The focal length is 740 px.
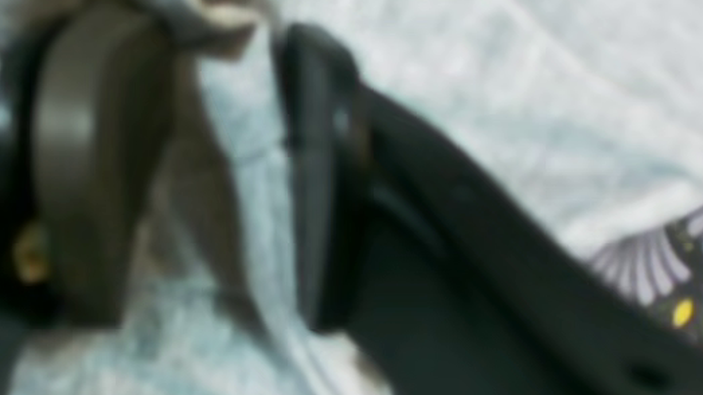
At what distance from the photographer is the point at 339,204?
0.279 feet

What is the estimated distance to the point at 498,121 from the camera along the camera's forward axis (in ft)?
0.384

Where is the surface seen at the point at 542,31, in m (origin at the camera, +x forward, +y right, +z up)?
(0.111, 0.026, 0.024)

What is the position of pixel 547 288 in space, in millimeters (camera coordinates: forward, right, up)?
(70, 17, -8)

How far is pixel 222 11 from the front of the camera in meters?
0.094

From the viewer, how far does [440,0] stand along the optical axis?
0.107m

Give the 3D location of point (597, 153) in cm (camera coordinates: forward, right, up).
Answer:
(12.1, 3.6, 0.7)

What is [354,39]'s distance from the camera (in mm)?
108

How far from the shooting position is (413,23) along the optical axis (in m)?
0.109

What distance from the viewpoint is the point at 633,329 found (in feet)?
0.222

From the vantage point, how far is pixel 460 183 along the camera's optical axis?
8.1 centimetres

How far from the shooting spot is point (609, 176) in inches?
4.88
